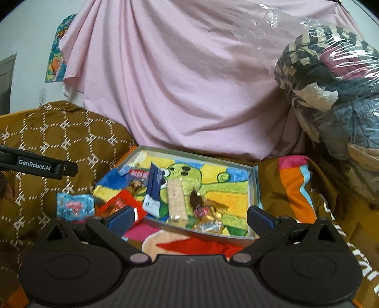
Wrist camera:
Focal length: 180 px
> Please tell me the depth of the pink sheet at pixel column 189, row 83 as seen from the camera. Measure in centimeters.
approximately 54.3 cm
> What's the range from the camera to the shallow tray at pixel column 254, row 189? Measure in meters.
approximately 0.409 m
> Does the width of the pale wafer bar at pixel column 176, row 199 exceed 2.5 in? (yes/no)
no
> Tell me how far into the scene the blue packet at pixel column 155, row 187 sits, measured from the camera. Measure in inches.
approximately 16.0 in
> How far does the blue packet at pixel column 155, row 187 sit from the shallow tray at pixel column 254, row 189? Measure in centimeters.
approximately 24.2 cm
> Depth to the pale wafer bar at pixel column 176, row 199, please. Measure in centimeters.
approximately 36.5 cm
